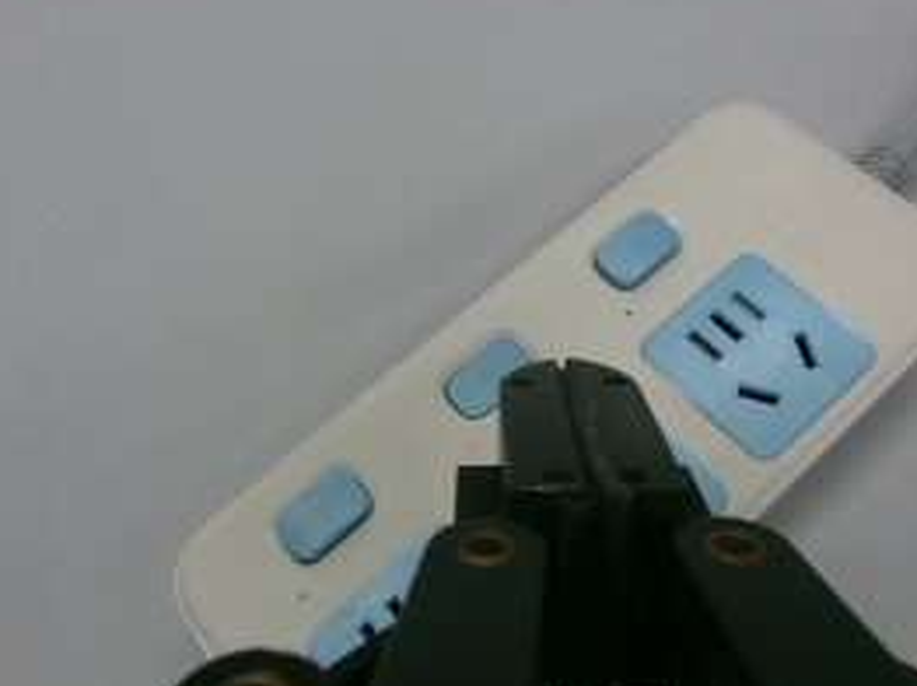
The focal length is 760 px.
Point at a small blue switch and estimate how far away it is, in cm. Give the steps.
Location: (642, 246)
Opposite edges: (606, 280), (665, 221)
Apparent span = √((665 - 606)² + (280 - 221)²) = 83 px
True span ≈ 1.9 cm
Distance from the camera = focal length × true span / apparent span = 760 × 1.9 / 83 = 17.4 cm
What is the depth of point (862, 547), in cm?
16.2
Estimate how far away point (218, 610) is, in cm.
14.1
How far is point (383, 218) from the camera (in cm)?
21.1
